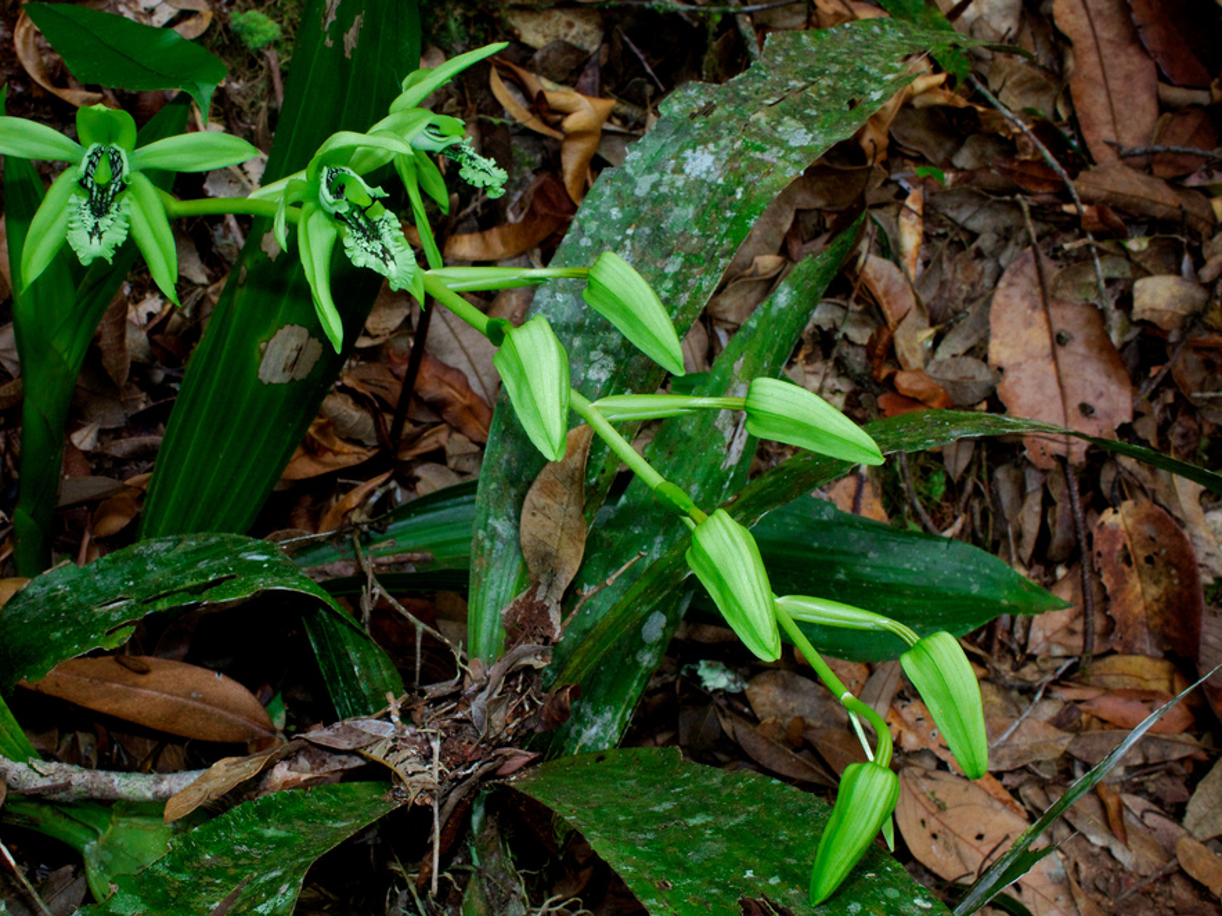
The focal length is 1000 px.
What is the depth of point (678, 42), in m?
0.461
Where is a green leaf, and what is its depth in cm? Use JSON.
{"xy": [771, 496], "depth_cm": 29.0}
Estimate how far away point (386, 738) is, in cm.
30.1
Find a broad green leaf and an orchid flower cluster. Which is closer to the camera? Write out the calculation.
Broad green leaf: at (680, 241), depth ≈ 31.4 cm
Orchid flower cluster: at (522, 370), depth ≈ 25.7 cm
Depths: 25.7 < 31.4
Answer: orchid flower cluster
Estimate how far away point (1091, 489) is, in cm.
44.3
